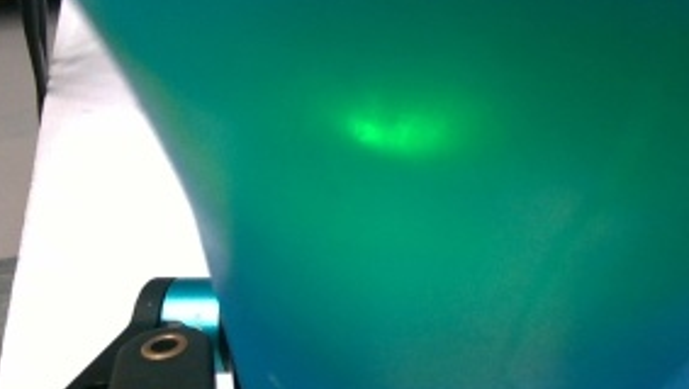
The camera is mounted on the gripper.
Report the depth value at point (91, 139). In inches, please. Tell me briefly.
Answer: Approximately 10.9in.
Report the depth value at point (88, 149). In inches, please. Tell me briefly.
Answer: Approximately 10.7in.
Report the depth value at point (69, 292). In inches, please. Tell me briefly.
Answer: Approximately 8.3in.
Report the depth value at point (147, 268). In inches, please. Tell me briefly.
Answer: Approximately 8.5in.
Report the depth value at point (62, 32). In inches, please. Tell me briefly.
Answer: Approximately 14.1in.
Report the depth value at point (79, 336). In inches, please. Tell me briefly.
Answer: Approximately 7.7in.
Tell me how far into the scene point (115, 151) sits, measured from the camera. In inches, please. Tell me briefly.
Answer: Its depth is about 10.6in.
